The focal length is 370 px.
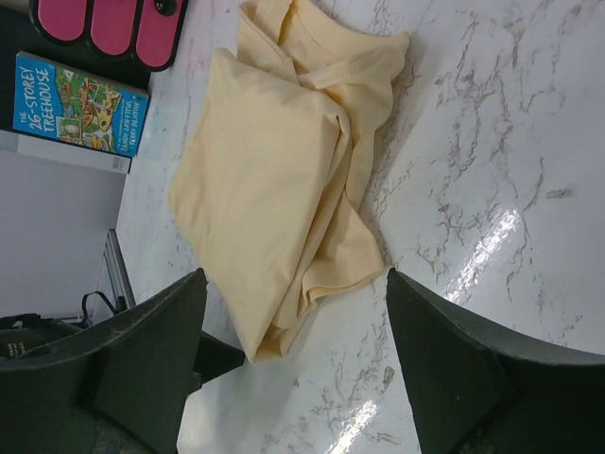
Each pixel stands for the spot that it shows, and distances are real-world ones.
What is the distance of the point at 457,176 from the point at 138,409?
0.188 m

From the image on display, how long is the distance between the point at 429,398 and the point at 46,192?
0.898m

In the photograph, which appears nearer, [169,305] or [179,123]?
[169,305]

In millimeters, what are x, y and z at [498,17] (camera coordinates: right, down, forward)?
(103, -110, 190)

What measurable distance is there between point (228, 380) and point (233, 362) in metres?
0.057

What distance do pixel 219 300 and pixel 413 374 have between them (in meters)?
0.339

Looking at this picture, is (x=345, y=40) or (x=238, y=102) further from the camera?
(x=238, y=102)

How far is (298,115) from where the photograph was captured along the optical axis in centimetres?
25.0

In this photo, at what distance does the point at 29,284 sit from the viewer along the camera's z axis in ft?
2.888

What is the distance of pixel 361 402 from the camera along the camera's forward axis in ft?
0.835

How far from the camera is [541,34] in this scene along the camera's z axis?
0.573 ft

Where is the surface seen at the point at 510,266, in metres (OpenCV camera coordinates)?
(0.104, 0.019, 0.182)

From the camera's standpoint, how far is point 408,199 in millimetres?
230

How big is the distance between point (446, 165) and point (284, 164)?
113 mm

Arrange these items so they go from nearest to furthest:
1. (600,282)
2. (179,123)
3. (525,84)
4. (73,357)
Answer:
(73,357), (600,282), (525,84), (179,123)

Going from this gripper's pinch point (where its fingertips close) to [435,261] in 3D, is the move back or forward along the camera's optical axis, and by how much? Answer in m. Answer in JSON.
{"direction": "forward", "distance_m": 0.066}

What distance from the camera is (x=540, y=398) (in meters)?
0.055

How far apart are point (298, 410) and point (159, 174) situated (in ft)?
1.501

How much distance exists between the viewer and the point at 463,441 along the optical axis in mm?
81

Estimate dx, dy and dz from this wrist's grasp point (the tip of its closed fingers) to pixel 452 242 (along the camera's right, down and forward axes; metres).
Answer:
(0.087, -0.013, 0.058)

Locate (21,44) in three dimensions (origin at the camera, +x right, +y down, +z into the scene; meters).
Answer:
(-0.443, -0.290, 0.580)

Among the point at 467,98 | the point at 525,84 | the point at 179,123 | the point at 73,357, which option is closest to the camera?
the point at 73,357

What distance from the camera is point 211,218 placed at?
1.242ft

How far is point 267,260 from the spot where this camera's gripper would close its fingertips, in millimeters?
138

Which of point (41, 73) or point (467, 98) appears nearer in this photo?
point (467, 98)

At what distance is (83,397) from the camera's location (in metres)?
0.065

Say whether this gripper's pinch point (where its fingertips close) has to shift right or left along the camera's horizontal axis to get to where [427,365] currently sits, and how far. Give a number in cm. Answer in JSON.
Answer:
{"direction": "right", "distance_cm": 3.7}
